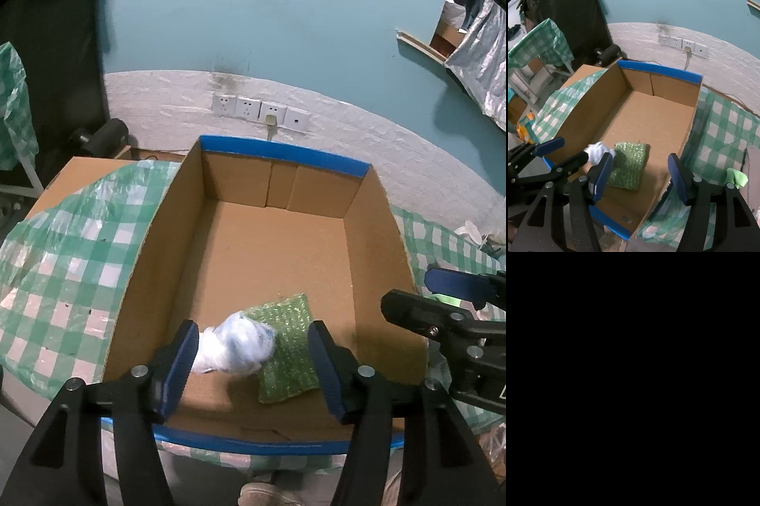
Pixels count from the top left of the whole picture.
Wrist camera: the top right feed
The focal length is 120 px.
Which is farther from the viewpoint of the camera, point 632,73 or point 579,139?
point 632,73

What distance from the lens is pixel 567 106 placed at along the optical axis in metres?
0.412

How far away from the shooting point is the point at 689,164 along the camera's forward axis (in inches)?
8.82

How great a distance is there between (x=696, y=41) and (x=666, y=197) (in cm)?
76.9

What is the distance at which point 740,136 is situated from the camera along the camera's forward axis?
0.227 m

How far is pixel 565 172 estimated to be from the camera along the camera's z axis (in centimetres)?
10.5

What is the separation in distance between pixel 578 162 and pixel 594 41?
3.354 feet

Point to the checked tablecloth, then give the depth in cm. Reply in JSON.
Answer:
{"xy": [731, 124], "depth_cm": 24.4}

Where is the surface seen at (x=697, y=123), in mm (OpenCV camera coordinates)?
(156, -7, 264)

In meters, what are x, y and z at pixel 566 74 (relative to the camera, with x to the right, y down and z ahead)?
(-0.535, -0.402, 0.777)

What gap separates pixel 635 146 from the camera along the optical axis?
0.883ft

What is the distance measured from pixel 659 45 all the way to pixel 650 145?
762 mm

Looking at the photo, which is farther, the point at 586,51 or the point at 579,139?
the point at 586,51

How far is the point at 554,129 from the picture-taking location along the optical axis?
0.375 meters

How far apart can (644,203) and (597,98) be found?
0.267m

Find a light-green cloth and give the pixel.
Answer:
(737, 177)

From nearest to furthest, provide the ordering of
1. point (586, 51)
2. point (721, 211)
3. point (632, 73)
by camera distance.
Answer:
point (721, 211) → point (632, 73) → point (586, 51)

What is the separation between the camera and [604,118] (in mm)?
331

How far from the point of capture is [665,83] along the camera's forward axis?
272mm
